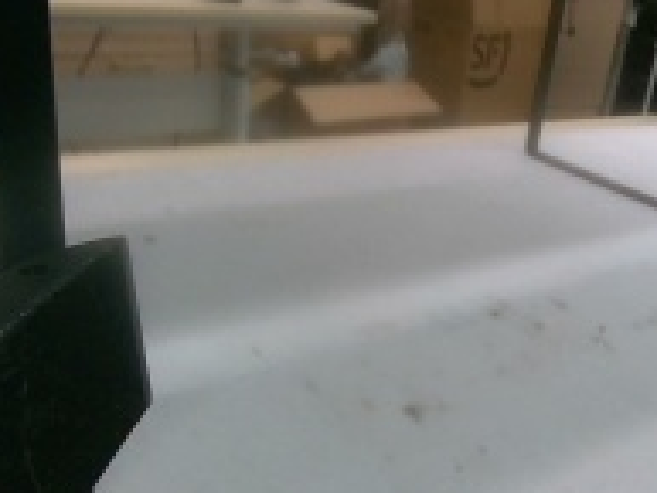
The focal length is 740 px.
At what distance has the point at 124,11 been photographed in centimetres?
121.5

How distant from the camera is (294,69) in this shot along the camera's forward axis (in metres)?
2.287

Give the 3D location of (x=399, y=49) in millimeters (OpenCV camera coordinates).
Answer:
(265, -715, 2659)

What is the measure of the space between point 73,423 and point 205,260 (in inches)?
9.32

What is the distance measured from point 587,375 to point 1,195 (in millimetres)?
189

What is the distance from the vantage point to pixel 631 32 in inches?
121.65

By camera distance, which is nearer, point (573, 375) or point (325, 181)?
point (573, 375)

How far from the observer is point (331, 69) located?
7.921ft

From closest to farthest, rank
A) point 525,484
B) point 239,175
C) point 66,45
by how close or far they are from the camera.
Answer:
point 525,484 → point 239,175 → point 66,45

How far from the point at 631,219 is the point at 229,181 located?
22.2cm

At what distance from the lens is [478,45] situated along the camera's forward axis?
2550 millimetres

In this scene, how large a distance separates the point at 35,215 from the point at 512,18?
2713 mm

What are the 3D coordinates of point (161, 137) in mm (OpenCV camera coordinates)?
(-389, -260, 1831)

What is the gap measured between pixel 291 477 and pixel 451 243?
0.178 m

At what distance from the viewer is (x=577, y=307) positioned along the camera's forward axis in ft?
0.964

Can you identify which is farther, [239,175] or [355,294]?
[239,175]

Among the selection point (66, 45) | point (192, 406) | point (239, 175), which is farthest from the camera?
point (66, 45)

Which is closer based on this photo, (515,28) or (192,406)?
(192,406)

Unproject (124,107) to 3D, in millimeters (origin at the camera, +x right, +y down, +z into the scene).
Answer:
(-453, -316, 1744)

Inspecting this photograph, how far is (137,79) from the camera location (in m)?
1.740

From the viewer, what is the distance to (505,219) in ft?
1.255

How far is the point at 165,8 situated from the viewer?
1261 mm

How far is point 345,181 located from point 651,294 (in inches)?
7.13
